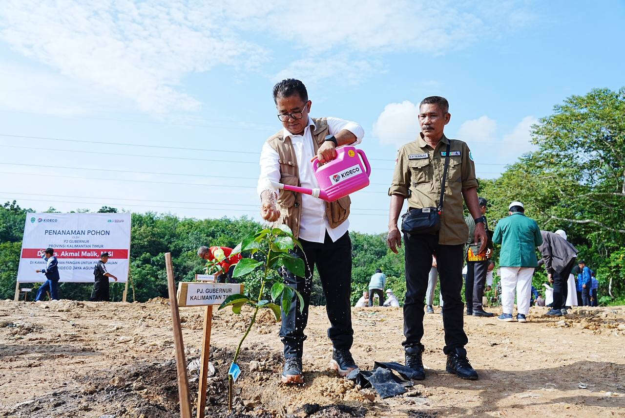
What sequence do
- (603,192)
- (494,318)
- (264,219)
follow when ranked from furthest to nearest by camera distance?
(603,192) > (494,318) > (264,219)

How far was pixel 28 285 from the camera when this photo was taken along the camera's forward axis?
29.3 metres

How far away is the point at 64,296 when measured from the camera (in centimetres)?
2727

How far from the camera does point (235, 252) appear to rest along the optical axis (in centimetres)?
207

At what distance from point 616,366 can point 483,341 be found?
124 centimetres

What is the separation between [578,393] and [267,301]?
207cm

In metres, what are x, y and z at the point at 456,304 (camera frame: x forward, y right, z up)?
(3.14, 0.99, -0.65)

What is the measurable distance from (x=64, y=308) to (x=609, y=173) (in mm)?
21196

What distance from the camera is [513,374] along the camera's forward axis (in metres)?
3.25

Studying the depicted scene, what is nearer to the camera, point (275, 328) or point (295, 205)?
point (295, 205)

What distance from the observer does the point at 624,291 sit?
20.1 meters

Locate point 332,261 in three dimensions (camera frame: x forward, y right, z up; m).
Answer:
(2.92, 0.13, -0.34)

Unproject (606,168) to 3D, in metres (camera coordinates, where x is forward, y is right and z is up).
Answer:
(19.97, 12.85, 1.75)

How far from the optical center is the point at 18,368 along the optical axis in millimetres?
3594

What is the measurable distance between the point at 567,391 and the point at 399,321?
130 inches

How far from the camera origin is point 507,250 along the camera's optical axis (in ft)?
19.5

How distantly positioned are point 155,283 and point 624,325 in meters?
27.8

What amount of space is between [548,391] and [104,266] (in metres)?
11.1

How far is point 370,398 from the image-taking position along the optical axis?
101 inches

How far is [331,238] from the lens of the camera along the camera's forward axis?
2863mm

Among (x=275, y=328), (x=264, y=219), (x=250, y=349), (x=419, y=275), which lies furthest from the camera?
(x=275, y=328)

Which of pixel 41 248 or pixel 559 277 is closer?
pixel 559 277

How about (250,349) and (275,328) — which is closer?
(250,349)
